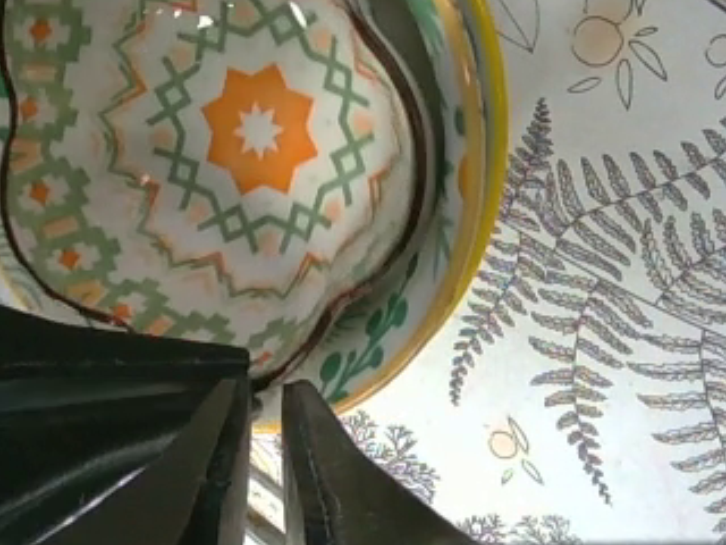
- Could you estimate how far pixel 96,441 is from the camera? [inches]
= 5.4
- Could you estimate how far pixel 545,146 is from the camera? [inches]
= 8.2
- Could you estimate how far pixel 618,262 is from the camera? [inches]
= 8.2
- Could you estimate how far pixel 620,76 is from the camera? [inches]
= 7.8
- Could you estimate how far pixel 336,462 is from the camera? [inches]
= 4.0
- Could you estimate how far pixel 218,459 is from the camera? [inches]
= 4.0
